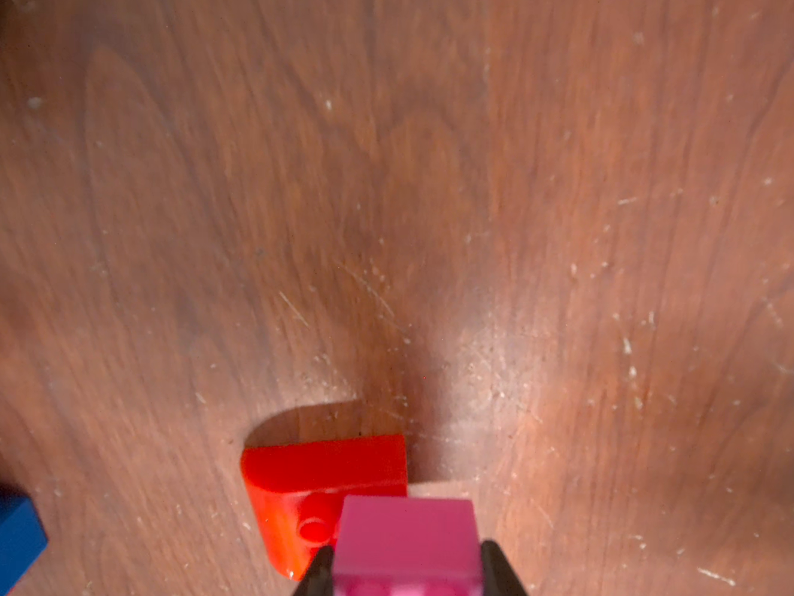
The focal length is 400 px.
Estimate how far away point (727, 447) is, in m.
0.129
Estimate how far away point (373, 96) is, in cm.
8.8
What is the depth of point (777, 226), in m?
0.102
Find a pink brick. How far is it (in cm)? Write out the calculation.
Position in the image: (408, 564)
Edges: (334, 585), (481, 585)
Apparent size = 481 - 334 = 147 px
Actual size ≈ 2.8 cm
Distance = focal length × actual size / apparent size = 400 × 2.8 / 147 = 7.6 cm
